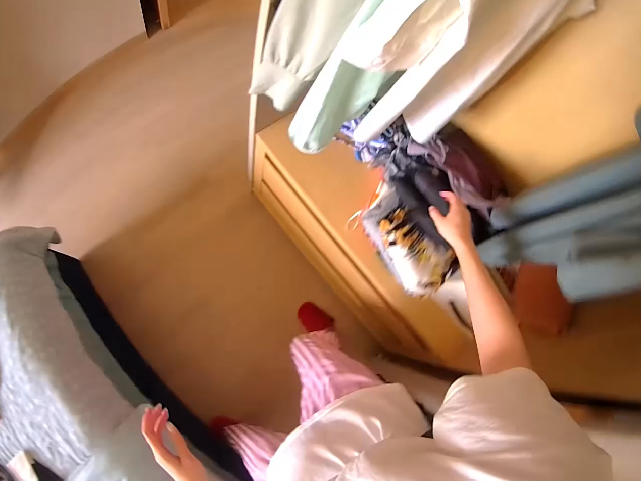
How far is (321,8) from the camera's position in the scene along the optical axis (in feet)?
1.18

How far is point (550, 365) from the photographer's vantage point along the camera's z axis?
486mm

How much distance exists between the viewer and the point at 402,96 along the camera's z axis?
461 mm

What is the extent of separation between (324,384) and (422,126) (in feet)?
2.01

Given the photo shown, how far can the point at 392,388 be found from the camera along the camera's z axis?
1.680 ft

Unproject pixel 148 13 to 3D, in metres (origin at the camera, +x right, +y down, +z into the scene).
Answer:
(-1.015, -1.223, 1.202)

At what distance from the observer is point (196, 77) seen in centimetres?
130.1

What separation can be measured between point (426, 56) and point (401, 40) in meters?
0.09

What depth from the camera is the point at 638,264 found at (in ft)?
0.89

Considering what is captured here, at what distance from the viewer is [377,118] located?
1.820 ft

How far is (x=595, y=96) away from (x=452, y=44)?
0.43m

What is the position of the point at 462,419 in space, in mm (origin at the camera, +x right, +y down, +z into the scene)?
(132, 178, 245)

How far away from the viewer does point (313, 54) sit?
0.44 metres

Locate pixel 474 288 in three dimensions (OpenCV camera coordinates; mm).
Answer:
(239, 78, 443)

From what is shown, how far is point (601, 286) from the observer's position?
308 mm
